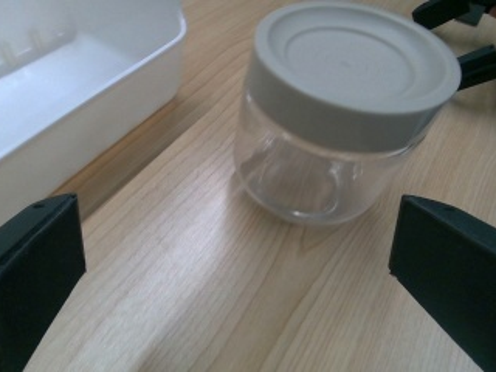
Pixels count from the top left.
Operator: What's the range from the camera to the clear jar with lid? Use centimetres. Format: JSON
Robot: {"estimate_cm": 11.0}
